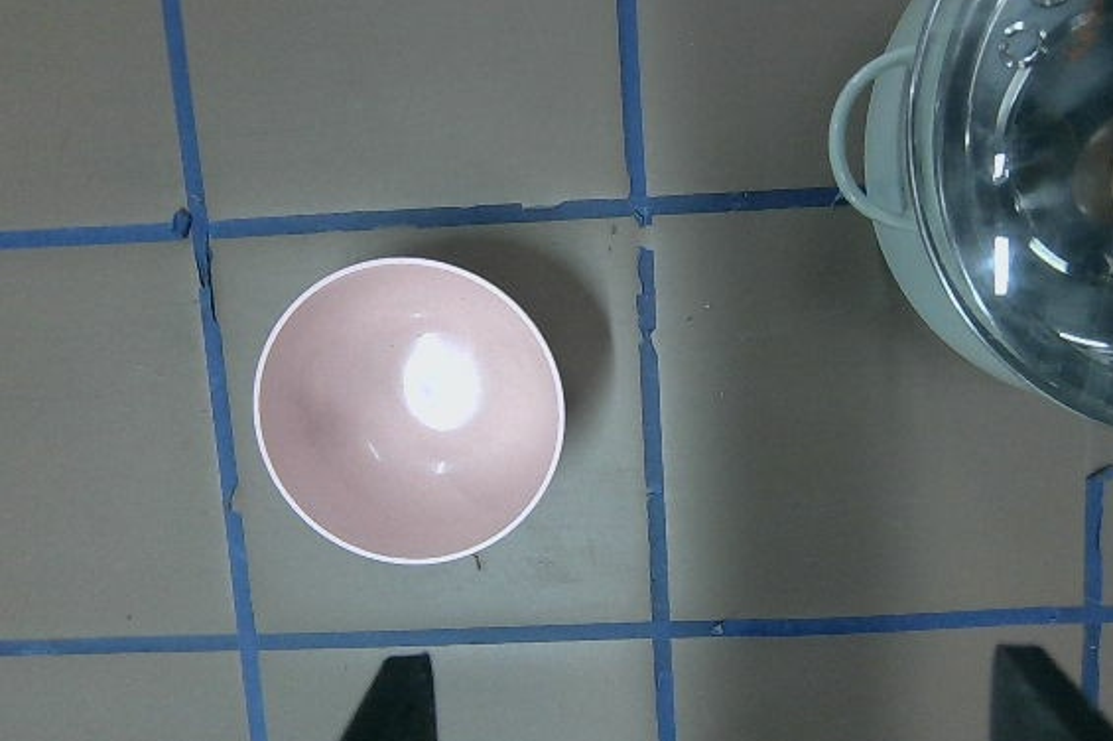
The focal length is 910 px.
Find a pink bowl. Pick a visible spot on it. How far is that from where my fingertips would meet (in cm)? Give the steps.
Where the fingertips would meet: pixel (706, 676), depth ≈ 16.0 cm
Pink bowl: pixel (408, 403), depth ≈ 49.9 cm
Forward = object depth − fingertip depth = 49.9 − 16.0 = 33.9 cm
Right of the fingertips ≈ -13.6 cm
Down from the fingertips ≈ -2.8 cm
Straight-line distance = √(forward² + right² + down²) = √(33.9² + (-13.6)² + (-2.8)²) = 36.6 cm
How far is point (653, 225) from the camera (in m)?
0.487
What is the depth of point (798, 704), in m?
0.523
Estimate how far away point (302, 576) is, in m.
0.524
